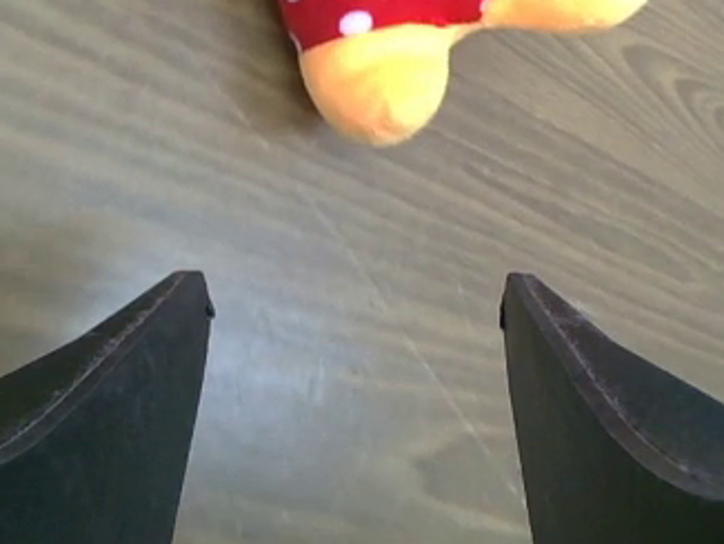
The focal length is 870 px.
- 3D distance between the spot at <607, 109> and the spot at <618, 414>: 26.3cm
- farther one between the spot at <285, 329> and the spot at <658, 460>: The spot at <285, 329>
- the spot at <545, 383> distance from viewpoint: 11.2cm
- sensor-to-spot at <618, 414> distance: 8.7cm
